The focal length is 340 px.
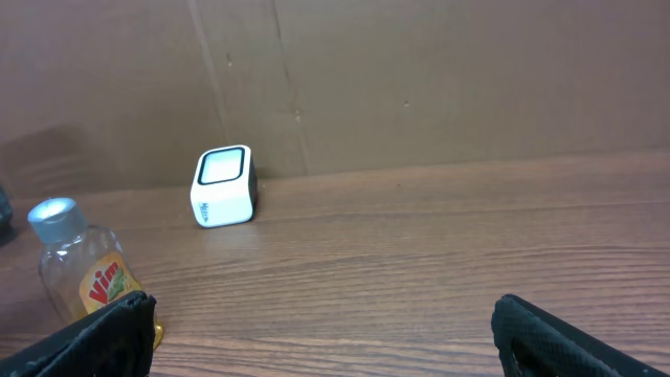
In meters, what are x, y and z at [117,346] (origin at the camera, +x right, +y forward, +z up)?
(-0.050, 0.078, -0.037)

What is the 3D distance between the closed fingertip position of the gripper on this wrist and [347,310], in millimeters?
257

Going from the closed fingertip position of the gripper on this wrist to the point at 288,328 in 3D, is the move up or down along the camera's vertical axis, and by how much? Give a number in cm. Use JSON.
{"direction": "down", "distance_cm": 10.1}

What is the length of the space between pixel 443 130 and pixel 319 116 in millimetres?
216

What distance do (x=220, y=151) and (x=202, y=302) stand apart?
0.275 m

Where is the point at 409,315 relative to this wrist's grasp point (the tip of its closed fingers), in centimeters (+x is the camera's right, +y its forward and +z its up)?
(7.3, 22.3, -8.6)

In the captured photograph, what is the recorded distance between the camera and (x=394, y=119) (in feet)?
1.925

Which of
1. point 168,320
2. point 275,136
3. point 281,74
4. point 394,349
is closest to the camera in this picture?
point 394,349

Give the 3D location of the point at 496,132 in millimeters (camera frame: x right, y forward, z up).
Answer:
(278, 569, 92)

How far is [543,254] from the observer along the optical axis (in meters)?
0.364

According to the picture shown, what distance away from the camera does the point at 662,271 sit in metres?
0.320

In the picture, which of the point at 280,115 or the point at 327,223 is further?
the point at 280,115

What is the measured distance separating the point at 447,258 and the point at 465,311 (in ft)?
0.256

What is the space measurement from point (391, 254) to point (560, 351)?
33.8 centimetres

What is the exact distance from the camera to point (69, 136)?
0.706m

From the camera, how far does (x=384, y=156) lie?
618mm

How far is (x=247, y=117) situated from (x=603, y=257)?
1.820 ft

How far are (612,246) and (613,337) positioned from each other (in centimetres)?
13.2

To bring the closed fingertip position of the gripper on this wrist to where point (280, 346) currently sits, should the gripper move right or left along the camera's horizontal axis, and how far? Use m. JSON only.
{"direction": "left", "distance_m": 0.047}

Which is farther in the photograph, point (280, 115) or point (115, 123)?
point (115, 123)

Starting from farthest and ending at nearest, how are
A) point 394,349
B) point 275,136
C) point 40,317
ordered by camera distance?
1. point 275,136
2. point 40,317
3. point 394,349

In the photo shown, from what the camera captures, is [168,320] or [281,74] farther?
[281,74]

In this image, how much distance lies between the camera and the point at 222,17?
556 mm

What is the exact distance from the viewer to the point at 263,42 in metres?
0.564

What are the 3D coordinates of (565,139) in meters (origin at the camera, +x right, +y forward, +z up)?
(0.388, 0.558, 0.078)

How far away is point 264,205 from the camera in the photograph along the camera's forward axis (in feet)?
1.858

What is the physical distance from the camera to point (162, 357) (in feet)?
1.037
